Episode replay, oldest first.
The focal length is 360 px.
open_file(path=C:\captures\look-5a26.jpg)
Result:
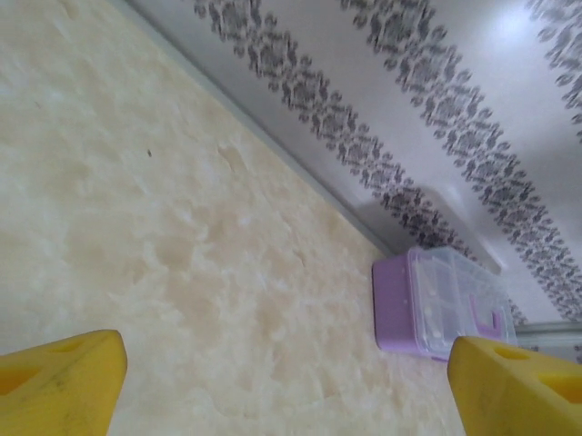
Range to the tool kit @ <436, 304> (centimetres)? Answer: 49.7 cm.
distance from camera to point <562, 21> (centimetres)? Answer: 32.9 cm.
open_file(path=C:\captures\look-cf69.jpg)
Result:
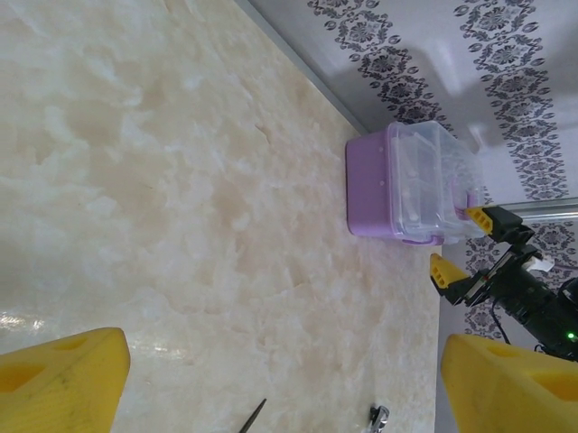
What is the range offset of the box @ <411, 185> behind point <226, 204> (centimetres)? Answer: 11.2 cm.
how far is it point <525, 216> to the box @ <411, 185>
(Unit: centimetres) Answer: 48.1 cm.
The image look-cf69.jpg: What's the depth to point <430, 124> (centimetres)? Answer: 45.3 cm.
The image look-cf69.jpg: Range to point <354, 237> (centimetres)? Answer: 51.5 cm.
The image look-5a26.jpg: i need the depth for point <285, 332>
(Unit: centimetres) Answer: 41.7 cm.
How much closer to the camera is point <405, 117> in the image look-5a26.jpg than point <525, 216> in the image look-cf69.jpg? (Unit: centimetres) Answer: 31.3 cm.
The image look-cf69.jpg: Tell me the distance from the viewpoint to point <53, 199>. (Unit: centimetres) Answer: 22.9 cm.
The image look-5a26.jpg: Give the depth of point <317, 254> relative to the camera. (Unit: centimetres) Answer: 49.6 cm.
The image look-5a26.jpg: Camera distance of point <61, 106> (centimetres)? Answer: 30.6 cm.
